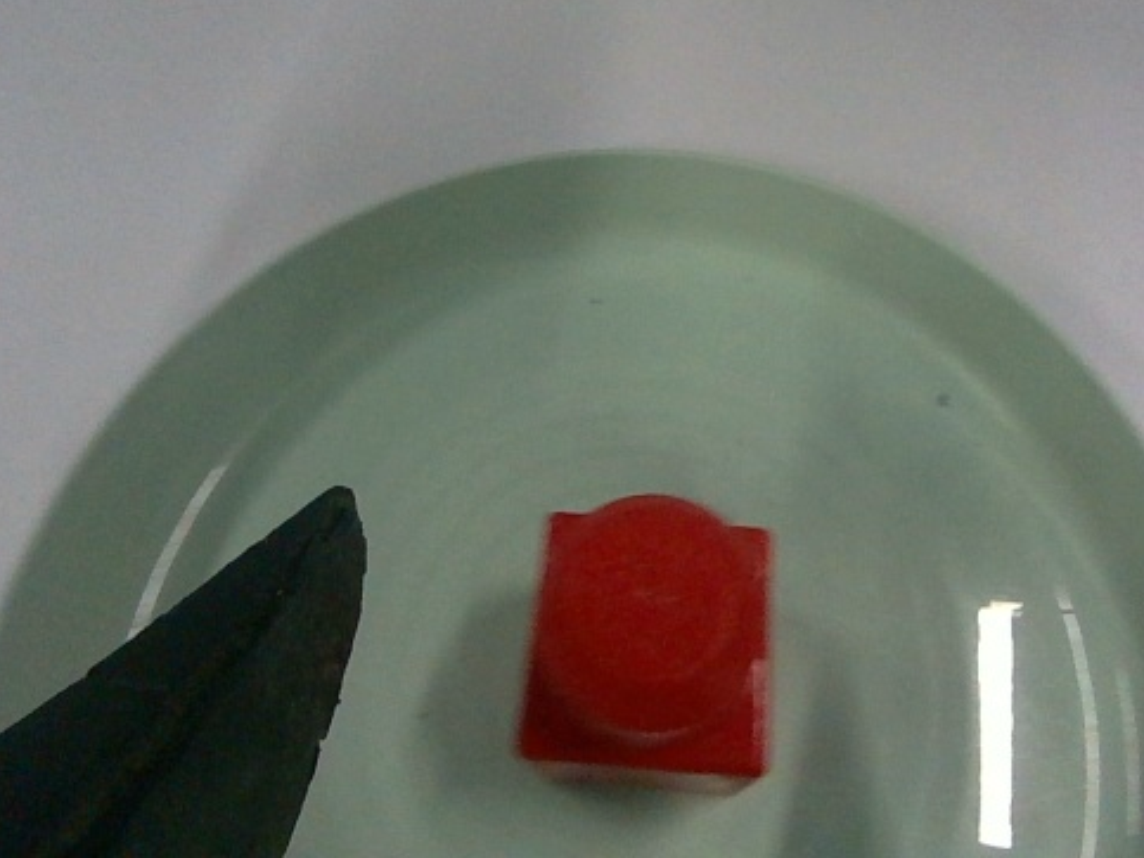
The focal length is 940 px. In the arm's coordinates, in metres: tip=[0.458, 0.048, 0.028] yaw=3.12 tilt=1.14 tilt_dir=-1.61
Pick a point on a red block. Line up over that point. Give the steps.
Red block: at (645, 641)
Spot straight below the gripper: (752, 532)
Error right in the picture ≈ -0.012 m
Error up in the picture ≈ -0.012 m
Picture right, in the arm's axes = (cos(yaw), sin(yaw)) = (cos(3.12), sin(3.12)) = (-1.000, 0.022)
Picture up, in the arm's axes = (-sin(yaw), cos(yaw)) = (-0.022, -1.000)
Move = error right × picture right + error up × picture up = -0.012 × (-1.000, 0.022) + (-0.012) × (-0.022, -1.000) = (0.012, 0.012) m
New position = tip + move = (0.458, 0.048) + (0.012, 0.012) = (0.470, 0.060) m
Distance to move = √(0.012² + 0.012²) = 0.017 m
Lined up already (within 0.02 m)? 0.017 < 0.02, so yes
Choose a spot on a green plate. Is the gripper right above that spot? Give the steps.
Green plate: at (373, 382)
Spot straight below the gripper: (752, 532)
Error right in the picture ≈ -0.063 m
Error up in the picture ≈ 0.047 m
Picture right, in the arm's axes = (cos(yaw), sin(yaw)) = (cos(3.12), sin(3.12)) = (-1.000, 0.022)
Picture up, in the arm's axes = (-sin(yaw), cos(yaw)) = (-0.022, -1.000)
Move = error right × picture right + error up × picture up = -0.063 × (-1.000, 0.022) + 0.047 × (-0.022, -1.000) = (0.062, -0.048) m
New position = tip + move = (0.458, 0.048) + (0.062, -0.048) = (0.520, 0.000) m
Distance to move = √(0.062² + (-0.048)²) = 0.078 m
Lined up (within 0.02 m)? 0.078 ≥ 0.02, so no
